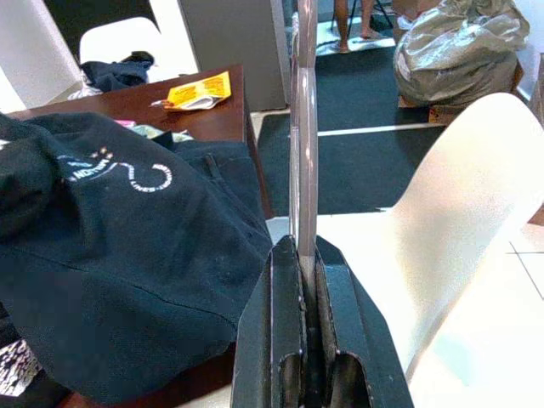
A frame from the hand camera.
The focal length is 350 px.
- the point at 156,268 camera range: 24.4 cm
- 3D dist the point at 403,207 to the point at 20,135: 53.9 cm
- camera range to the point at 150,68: 103.5 cm
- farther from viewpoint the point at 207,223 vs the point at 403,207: the point at 403,207
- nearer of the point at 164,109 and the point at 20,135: the point at 20,135
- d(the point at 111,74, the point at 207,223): 93.2 cm
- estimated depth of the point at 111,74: 100.6 cm
